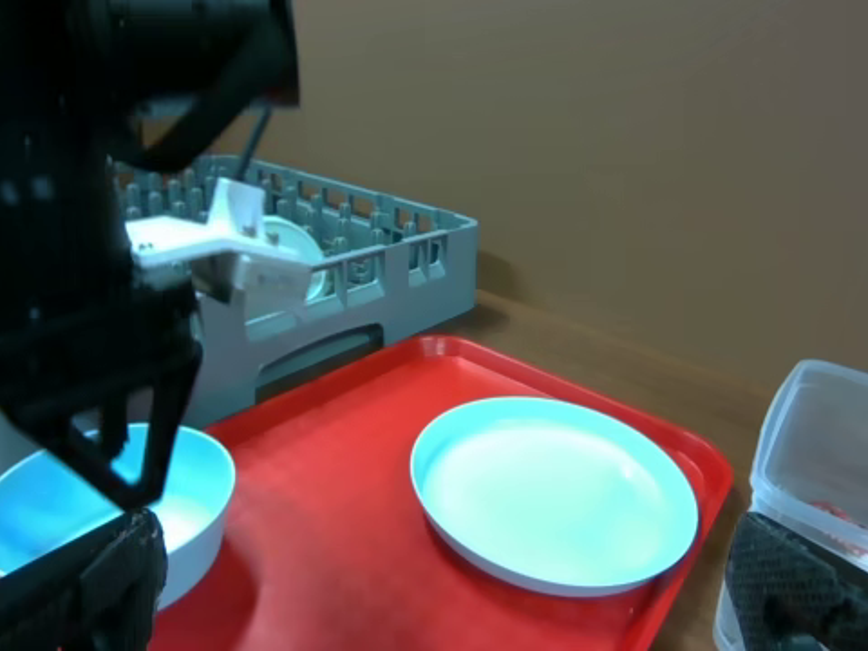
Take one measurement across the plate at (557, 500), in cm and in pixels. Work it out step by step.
True size ≈ 18.1 cm
Opposite edges: (412, 450), (692, 543)
Size in pixels = √((692 − 412)² + (543 − 450)²) = 295 px
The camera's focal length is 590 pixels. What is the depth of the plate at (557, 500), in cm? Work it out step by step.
Distance from the camera = focal length × true size ÷ size in pixels = 590 × 18.1 ÷ 295 = 36.2 cm
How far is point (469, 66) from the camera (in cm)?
67.6
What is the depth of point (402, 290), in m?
0.58
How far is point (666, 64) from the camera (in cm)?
55.1
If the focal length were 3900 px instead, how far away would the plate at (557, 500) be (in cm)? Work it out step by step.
Distance from the camera = focal length × true size ÷ size in pixels = 3900 × 18.1 ÷ 295 = 239.3 cm
